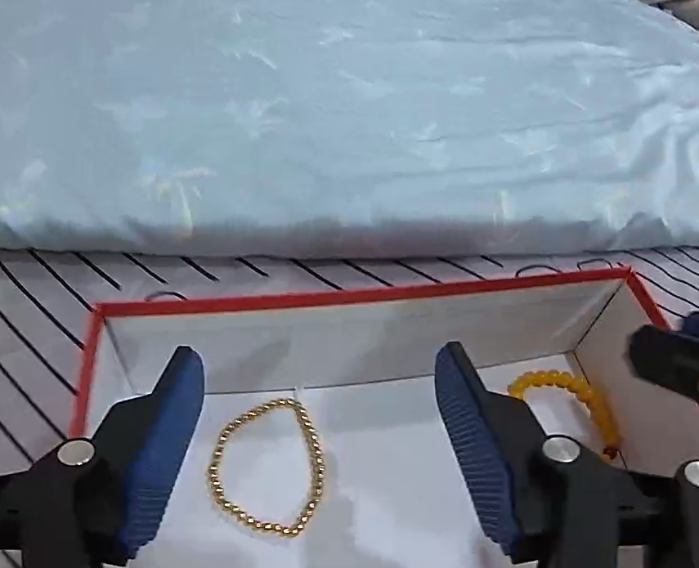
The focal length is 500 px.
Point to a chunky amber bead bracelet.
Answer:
[562,394]

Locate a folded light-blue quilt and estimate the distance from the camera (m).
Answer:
[357, 73], 0.349 m

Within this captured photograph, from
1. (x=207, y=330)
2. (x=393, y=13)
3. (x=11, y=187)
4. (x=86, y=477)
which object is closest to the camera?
(x=86, y=477)

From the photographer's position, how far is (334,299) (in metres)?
0.18

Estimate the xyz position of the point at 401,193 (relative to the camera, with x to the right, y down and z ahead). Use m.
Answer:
(0.028, -0.048, 0.265)

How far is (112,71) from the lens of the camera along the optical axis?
0.994 ft

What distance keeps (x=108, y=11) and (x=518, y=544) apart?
0.49 meters

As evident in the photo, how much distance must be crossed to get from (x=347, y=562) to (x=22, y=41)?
0.44 m

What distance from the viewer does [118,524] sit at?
65mm

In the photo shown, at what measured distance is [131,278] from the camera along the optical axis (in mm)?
241

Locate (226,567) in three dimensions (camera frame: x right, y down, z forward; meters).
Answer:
(-0.044, 0.108, 0.164)

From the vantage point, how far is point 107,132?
0.848 ft

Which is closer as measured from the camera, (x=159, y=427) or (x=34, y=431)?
(x=159, y=427)

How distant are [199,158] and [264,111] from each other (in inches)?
2.44

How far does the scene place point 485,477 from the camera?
0.09m

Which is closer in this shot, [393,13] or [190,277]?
[190,277]

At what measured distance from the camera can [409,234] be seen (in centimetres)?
25.7

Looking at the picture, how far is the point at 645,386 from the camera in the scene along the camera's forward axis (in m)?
0.20

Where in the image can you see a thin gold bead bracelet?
(267, 467)

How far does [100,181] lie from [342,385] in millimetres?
159
